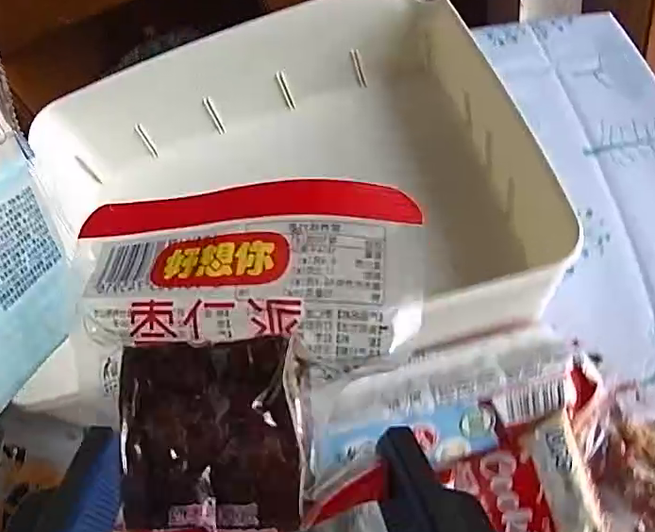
light blue cloth visible:
Yes
which nearer the surface at <639, 469> or the white bin @ <483, 167>:
The surface at <639, 469>
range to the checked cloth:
No checked cloth visible
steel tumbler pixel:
Not found
